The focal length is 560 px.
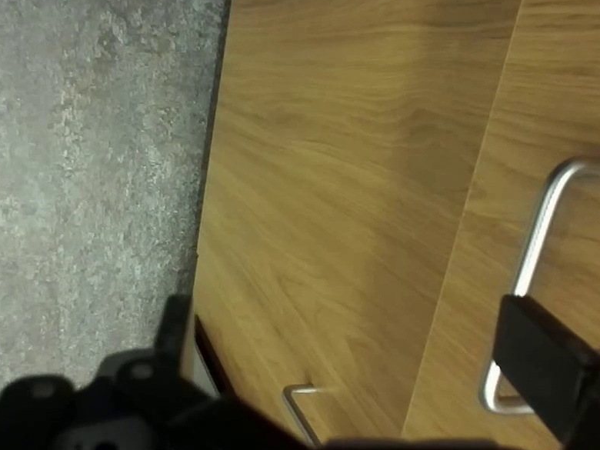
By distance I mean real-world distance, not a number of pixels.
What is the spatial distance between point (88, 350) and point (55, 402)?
937 mm

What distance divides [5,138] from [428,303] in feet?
2.314

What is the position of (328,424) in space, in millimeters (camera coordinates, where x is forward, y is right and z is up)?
(443, 21, -156)

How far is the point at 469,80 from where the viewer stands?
340 millimetres

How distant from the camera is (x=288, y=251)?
0.557 metres

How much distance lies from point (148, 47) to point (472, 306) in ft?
2.308

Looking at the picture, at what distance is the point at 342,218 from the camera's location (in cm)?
46.2

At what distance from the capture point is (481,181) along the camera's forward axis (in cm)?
29.5

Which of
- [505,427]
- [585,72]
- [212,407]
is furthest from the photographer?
[505,427]

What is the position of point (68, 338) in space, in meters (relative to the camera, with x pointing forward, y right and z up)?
(0.933, -0.401, -0.196)

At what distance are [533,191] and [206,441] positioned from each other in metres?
0.217

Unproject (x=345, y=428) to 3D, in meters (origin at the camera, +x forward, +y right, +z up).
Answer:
(0.425, 0.034, -0.152)

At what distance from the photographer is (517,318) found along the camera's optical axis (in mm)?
155

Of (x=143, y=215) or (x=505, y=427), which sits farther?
(x=143, y=215)

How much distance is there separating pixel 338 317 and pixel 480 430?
18.6 centimetres

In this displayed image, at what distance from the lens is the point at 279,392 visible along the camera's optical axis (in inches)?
21.60

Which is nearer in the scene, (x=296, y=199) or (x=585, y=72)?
(x=585, y=72)

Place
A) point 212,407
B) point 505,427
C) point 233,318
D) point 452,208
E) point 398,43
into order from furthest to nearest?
1. point 233,318
2. point 398,43
3. point 452,208
4. point 505,427
5. point 212,407

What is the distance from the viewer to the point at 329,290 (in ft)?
1.556

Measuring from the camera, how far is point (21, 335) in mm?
900

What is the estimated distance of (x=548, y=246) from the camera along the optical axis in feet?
0.833

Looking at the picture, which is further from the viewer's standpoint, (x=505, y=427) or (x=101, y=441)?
(x=505, y=427)

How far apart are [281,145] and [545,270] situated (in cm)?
37.5
